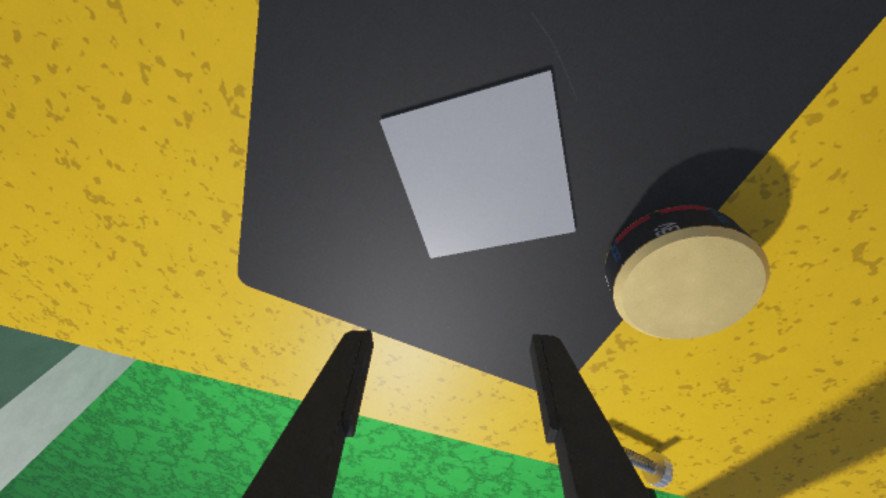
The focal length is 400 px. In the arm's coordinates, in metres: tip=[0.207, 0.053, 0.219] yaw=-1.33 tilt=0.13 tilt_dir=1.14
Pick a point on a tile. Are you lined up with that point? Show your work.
Tile: at (485, 166)
Where the gripper would land: (480, 163)
Gap right in the picture ≈ 0.004 m
Gap up in the picture ≈ -0.002 m
Picture right, in the arm's axes = (cos(yaw), sin(yaw)) = (cos(-1.33), sin(-1.33)) = (0.238, -0.971)
Picture up, in the arm's axes = (-sin(yaw), cos(yaw)) = (0.971, 0.238)
Move = gap right × picture right + gap up × picture up = 0.004 × (0.238, -0.971) + (-0.002) × (0.971, 0.238) = (-0.001, -0.004) m
Goal = tip + move = (0.207, 0.053) + (-0.001, -0.004) = (0.206, 0.049) m
Length of the move = √((-0.001)² + (-0.004)²) = 0.004 m
Lined up (within 0.02 m)? 0.004 < 0.02, so yes
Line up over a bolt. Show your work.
Bolt: at (652, 466)
Where the gripper would land: (480, 163)
Gap right in the picture ≈ 0.172 m
Gap up in the picture ≈ -0.272 m
Picture right, in the arm's axes = (cos(yaw), sin(yaw)) = (cos(-1.33), sin(-1.33)) = (0.238, -0.971)
Picture up, in the arm's axes = (-sin(yaw), cos(yaw)) = (0.971, 0.238)
Move = gap right × picture right + gap up × picture up = 0.172 × (0.238, -0.971) + (-0.272) × (0.971, 0.238) = (-0.223, -0.232) m
Goal = tip + move = (0.207, 0.053) + (-0.223, -0.232) = (-0.016, -0.179) m
Length of the move = √((-0.223)² + (-0.232)²) = 0.322 m
Lined up before moving (within 0.02 m)? 0.322 ≥ 0.02, so no
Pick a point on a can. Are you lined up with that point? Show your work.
Can: at (685, 273)
Where the gripper would land: (480, 163)
Gap right in the picture ≈ 0.124 m
Gap up in the picture ≈ -0.048 m
Picture right, in the arm's axes = (cos(yaw), sin(yaw)) = (cos(-1.33), sin(-1.33)) = (0.238, -0.971)
Picture up, in the arm's axes = (-sin(yaw), cos(yaw)) = (0.971, 0.238)
Move = gap right × picture right + gap up × picture up = 0.124 × (0.238, -0.971) + (-0.048) × (0.971, 0.238) = (-0.017, -0.132) m
Goal = tip + move = (0.207, 0.053) + (-0.017, -0.132) = (0.190, -0.079) m
Length of the move = √((-0.017)² + (-0.132)²) = 0.133 m
Lined up (within 0.02 m)? 0.133 ≥ 0.02, so no
